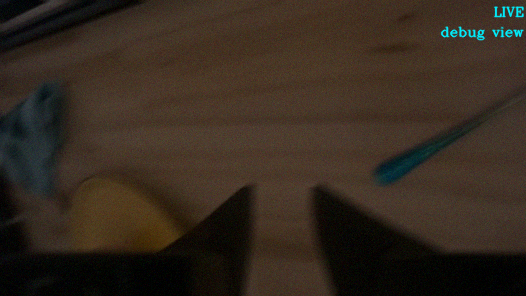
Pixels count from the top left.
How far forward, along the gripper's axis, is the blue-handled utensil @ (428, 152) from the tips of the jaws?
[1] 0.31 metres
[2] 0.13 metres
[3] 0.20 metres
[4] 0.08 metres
4
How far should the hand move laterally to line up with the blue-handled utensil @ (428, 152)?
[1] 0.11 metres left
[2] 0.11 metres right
2
